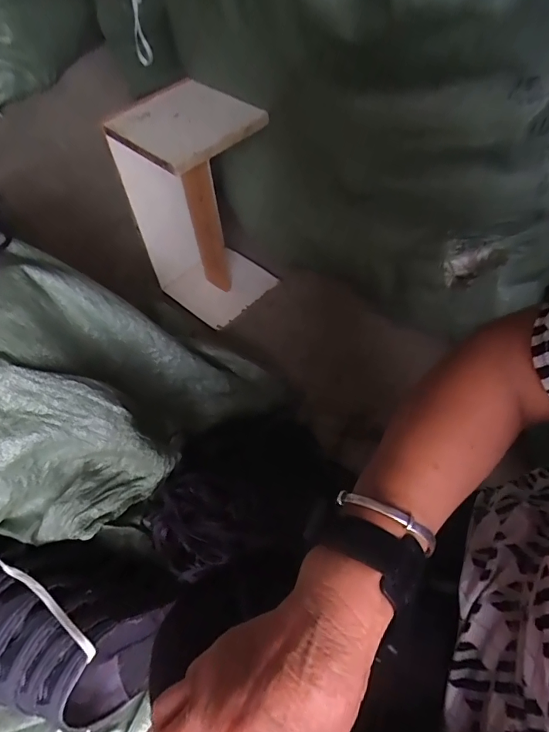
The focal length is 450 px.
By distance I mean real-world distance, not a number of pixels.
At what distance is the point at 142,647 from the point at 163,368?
43.4 cm

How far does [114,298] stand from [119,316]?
0.031 metres

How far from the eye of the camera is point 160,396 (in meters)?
0.846

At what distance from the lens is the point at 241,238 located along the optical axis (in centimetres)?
113.9

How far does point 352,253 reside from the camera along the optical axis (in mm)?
965

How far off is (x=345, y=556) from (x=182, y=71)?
37.26 inches

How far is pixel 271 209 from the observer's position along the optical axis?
1.028 m

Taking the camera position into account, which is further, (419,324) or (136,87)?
(136,87)

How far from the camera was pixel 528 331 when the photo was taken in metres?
0.269

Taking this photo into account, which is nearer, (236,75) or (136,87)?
(236,75)

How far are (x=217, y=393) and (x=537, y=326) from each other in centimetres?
67.0

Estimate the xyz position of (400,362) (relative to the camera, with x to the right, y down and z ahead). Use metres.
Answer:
(0.278, -0.007, 0.995)

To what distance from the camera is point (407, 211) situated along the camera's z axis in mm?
842

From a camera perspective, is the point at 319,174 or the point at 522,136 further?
the point at 319,174

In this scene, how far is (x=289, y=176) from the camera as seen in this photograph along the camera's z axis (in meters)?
0.925

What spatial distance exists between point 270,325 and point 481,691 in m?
0.801

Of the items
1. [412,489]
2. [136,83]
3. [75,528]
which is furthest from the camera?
[136,83]

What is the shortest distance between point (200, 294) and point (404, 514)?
88.6cm

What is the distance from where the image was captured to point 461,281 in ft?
2.696

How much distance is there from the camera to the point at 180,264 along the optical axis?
1.011 meters

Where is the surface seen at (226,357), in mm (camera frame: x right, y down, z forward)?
(-96, -17, 906)

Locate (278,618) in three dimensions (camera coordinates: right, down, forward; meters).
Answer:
(0.002, 0.137, 0.243)

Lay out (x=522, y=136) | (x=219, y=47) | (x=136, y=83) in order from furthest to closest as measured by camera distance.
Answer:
(x=136, y=83) → (x=219, y=47) → (x=522, y=136)
